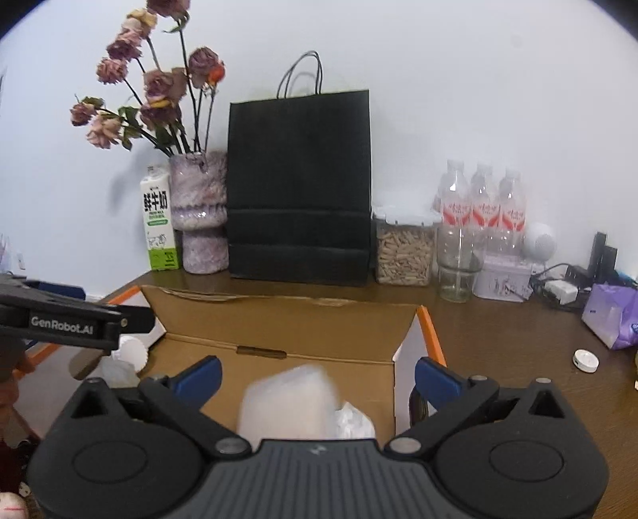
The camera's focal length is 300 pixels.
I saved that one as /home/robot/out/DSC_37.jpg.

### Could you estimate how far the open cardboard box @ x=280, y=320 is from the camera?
About 30.4 centimeters.

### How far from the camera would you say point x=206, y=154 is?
47.6 centimeters or so.

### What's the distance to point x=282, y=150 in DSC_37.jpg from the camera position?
About 45.7 centimeters.

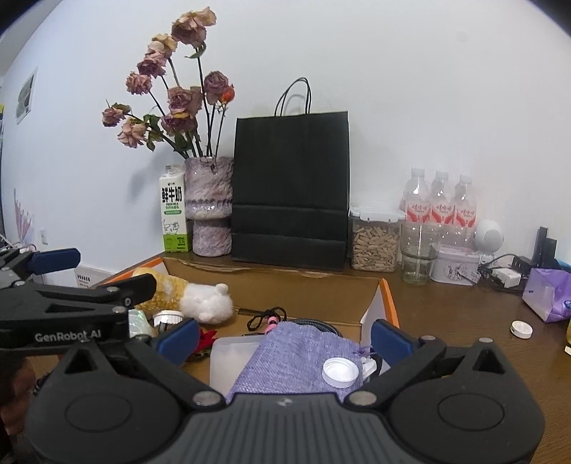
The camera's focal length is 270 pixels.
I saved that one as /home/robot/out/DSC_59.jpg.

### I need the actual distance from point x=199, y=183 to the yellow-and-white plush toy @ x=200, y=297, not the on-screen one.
Looks like 35.3 centimeters.

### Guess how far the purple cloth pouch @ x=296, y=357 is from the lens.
The camera is 21.7 centimeters from the purple cloth pouch @ x=296, y=357.

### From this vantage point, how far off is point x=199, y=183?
Point x=199, y=183 sits about 57.6 centimeters away.

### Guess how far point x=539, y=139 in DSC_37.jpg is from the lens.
43.2 centimeters or so.

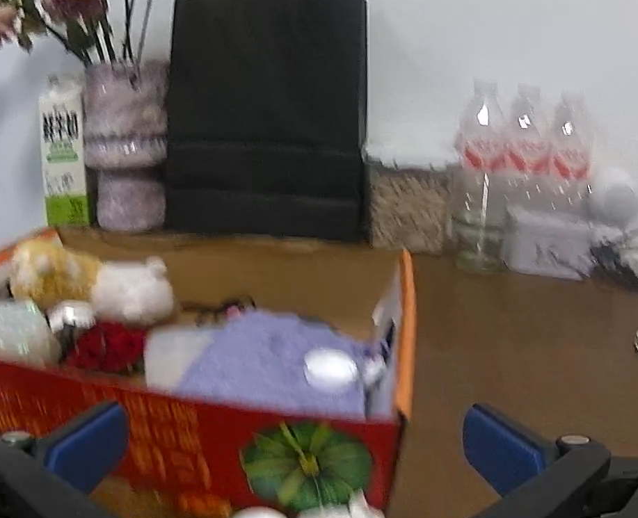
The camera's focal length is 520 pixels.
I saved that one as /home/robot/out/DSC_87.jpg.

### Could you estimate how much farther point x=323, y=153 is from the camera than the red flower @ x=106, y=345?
The gap is 29.3 centimeters.

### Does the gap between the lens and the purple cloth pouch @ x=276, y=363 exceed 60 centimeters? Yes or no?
No

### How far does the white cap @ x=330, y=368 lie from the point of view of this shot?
29.7 centimeters from the camera.

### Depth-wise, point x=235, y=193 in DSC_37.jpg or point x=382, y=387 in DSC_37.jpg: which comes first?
Point x=382, y=387 in DSC_37.jpg is the nearer one.

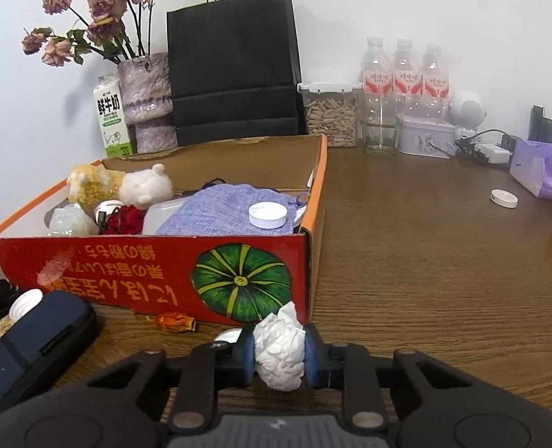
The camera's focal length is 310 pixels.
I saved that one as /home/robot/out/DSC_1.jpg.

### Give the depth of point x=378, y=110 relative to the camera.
Roughly 51.7 centimeters from the viewpoint.

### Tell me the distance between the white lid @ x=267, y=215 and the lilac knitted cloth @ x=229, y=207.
About 3.8 centimeters apart.

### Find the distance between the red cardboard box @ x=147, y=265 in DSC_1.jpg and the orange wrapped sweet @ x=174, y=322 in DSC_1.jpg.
About 4.1 centimeters, straight-line.

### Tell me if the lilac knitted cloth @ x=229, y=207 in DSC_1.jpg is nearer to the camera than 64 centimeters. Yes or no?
Yes

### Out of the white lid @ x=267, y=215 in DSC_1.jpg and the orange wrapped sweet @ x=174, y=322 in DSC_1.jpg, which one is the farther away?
The white lid lies farther out.

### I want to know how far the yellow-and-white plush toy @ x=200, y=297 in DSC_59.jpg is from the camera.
Approximately 31.7 centimeters.

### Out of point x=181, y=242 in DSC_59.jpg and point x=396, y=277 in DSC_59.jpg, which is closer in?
Point x=396, y=277 in DSC_59.jpg is closer to the camera.

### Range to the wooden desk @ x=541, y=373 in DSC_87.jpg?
About 37.5 centimeters from the camera.

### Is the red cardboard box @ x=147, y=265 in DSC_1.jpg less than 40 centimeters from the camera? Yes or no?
Yes

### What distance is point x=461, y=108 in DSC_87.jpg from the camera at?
Depth: 68.5 centimeters.

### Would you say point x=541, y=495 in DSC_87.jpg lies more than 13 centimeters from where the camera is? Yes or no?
No

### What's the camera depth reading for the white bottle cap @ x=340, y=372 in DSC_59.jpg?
Estimated at 20.1 centimeters.

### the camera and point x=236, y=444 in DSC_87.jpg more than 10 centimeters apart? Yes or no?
Yes

